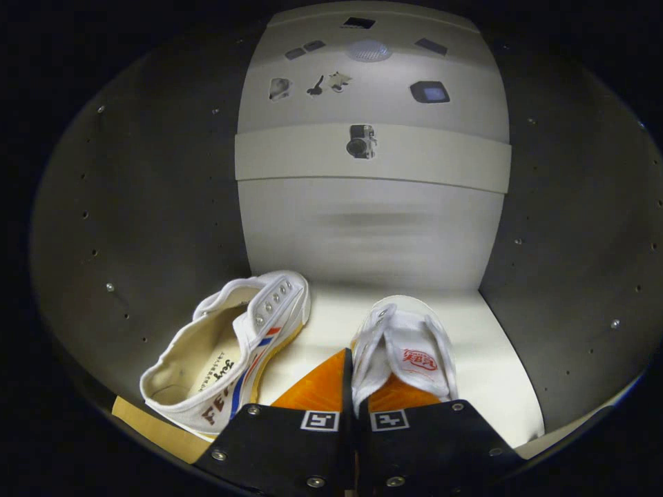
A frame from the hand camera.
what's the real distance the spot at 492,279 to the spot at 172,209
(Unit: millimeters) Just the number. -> 371
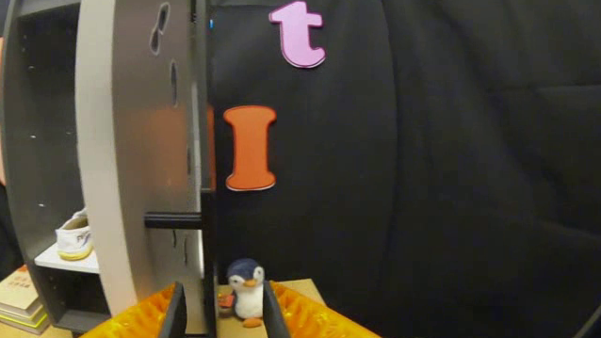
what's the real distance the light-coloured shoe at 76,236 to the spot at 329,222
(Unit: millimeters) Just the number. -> 718
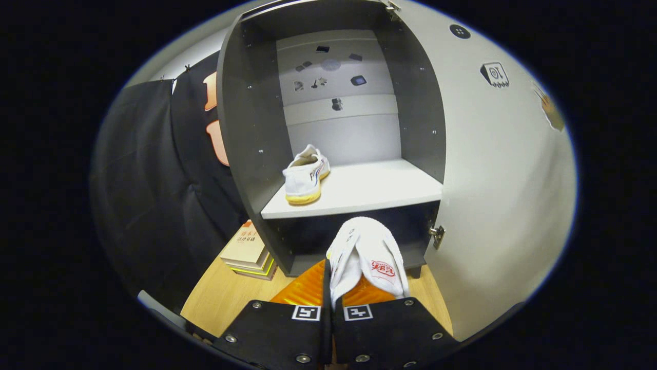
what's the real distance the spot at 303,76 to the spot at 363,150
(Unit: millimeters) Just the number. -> 336
